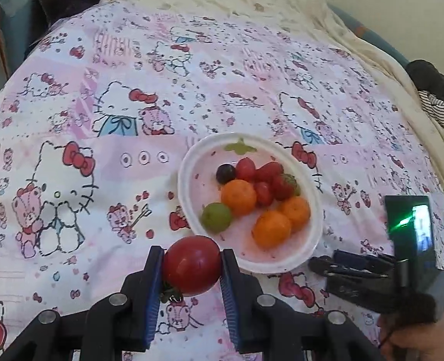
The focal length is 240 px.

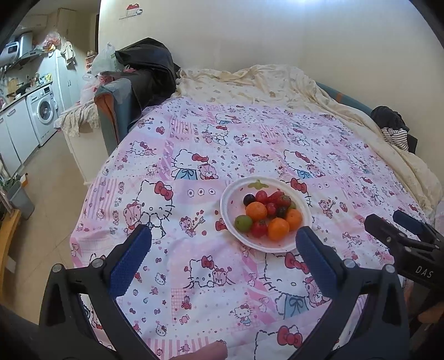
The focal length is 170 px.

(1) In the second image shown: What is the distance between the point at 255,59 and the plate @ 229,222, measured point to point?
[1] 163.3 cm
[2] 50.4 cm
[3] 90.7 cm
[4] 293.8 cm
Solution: 1
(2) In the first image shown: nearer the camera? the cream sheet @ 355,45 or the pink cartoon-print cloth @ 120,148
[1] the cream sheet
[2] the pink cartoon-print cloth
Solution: 2
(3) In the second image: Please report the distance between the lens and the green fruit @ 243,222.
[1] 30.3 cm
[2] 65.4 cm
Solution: 1
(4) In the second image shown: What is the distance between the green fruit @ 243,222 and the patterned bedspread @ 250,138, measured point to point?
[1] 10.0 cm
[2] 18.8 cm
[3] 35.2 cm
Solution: 3
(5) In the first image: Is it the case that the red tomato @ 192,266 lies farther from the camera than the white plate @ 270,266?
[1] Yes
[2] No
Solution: 2
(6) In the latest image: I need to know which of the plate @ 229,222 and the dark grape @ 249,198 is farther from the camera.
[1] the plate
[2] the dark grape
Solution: 2
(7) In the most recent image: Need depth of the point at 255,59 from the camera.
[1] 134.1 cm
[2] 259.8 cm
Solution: 1
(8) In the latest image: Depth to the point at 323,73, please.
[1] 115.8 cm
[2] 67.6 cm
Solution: 1
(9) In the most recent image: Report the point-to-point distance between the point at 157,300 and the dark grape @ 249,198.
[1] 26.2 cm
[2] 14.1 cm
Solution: 1
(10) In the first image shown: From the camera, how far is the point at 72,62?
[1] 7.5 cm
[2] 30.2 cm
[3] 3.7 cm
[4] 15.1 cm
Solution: 2
